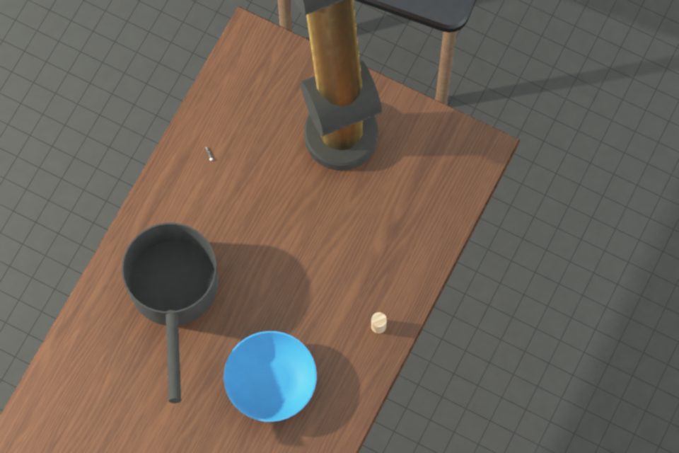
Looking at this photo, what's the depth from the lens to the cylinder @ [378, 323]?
351 cm.
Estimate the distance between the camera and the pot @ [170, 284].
358 cm.
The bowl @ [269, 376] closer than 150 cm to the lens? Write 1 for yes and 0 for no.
0
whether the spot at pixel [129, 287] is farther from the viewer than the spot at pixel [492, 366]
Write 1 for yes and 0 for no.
0
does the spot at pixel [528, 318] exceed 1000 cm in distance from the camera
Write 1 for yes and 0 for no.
0
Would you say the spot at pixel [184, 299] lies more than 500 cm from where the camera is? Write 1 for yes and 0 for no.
0
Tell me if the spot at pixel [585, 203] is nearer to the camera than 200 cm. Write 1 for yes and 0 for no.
0
